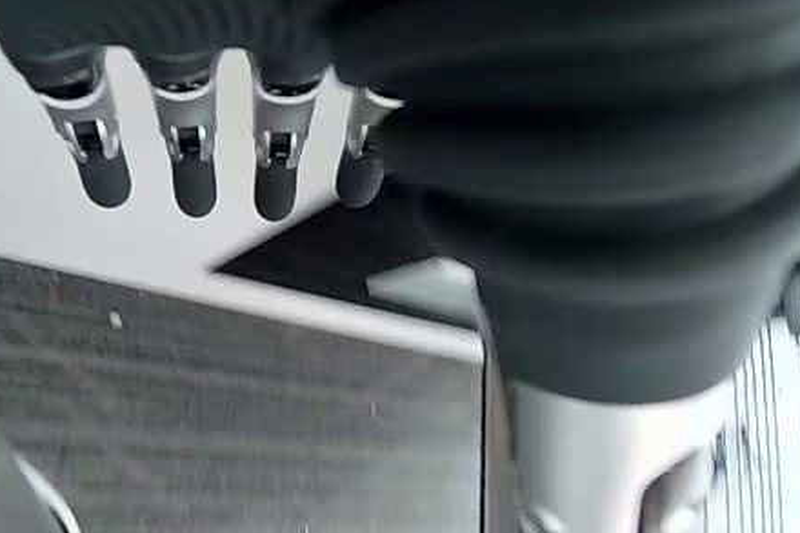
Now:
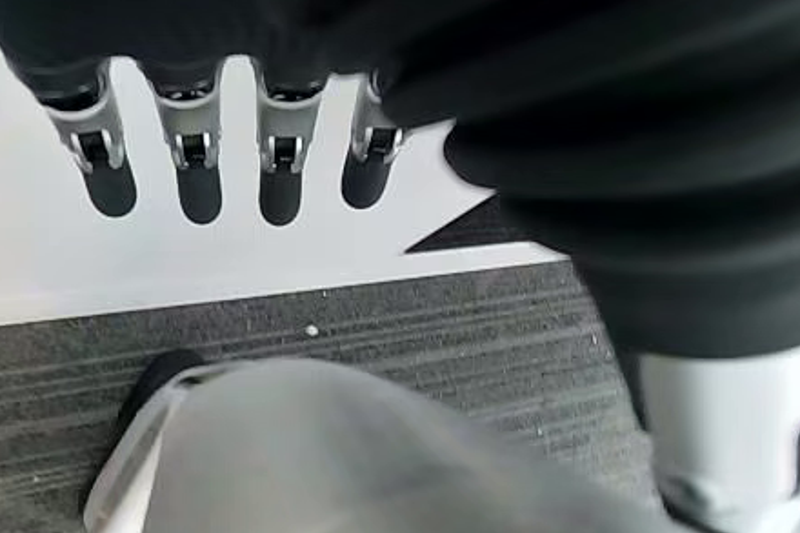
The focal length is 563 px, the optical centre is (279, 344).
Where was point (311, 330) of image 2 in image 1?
[115, 318]
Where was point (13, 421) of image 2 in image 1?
out of view
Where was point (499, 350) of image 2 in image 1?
[287, 395]
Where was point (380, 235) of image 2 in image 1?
[177, 248]
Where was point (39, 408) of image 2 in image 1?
out of view
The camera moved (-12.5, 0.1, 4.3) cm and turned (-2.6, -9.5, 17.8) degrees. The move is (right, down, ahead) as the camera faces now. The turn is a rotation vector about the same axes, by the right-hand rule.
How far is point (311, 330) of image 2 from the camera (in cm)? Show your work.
Same point in image 1: (115, 318)
Lens distortion: small
Without the rotation = (115, 318) rotated by (2.6, 9.5, -17.8) degrees = (207, 330)
Parallax in x = 207 - 311 = -104 px
Pixels from centre = 207 - 279 = -72 px
Depth = (focal length · move right - pixels from centre · move ahead) / parallax = (563 · (-12.5) - (-72) · 4.3) / (-104) = (-7037.5 - (-309.6)) / (-104) = -6727.9 / (-104) = 64.7 cm
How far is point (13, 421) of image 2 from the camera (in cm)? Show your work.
Same point in image 1: out of view, so can't triangulate
Depth ≈ 53.1 cm
